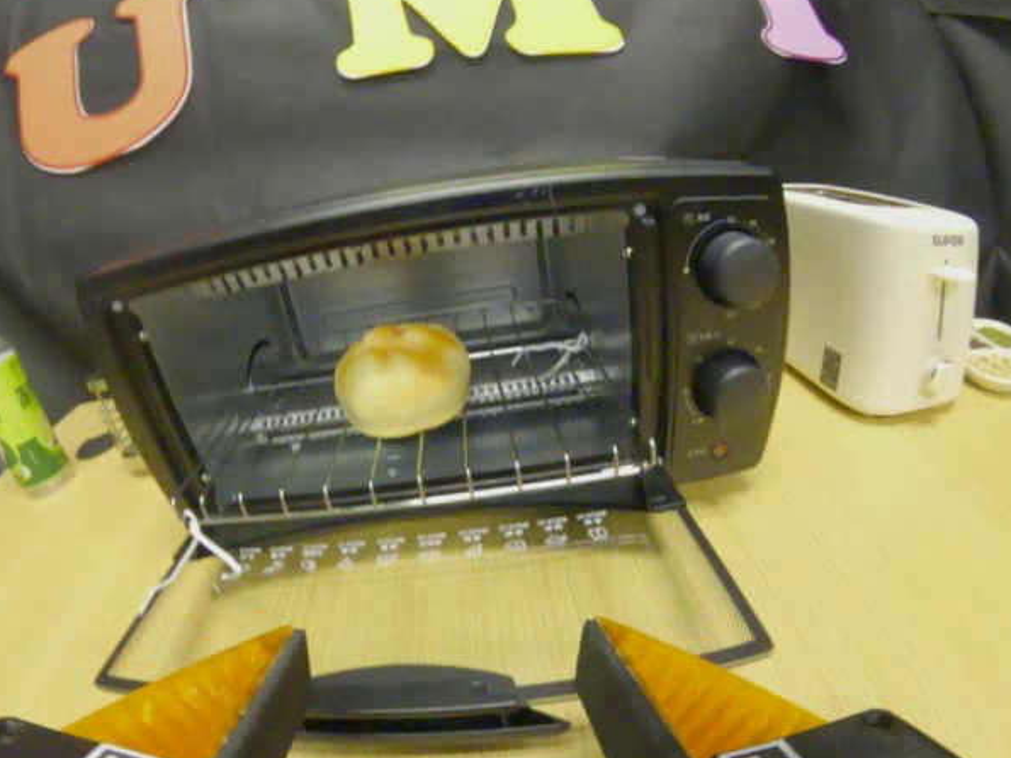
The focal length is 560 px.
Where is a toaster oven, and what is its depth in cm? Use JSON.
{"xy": [636, 369], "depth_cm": 25.1}
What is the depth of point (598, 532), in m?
0.289
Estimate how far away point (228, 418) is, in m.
0.331
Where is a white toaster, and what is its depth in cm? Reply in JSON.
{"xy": [884, 250], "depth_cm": 24.3}
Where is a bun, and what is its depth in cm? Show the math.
Position in the image: (401, 369)
Edge pixels: (335, 380), (468, 380)
Size in pixels = 468 - 335 = 133 px
Physical size: about 6.3 cm
Depth = focal length * physical size / size in pixels = 560 * 6.3 / 133 = 26.5 cm
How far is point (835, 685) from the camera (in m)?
0.165
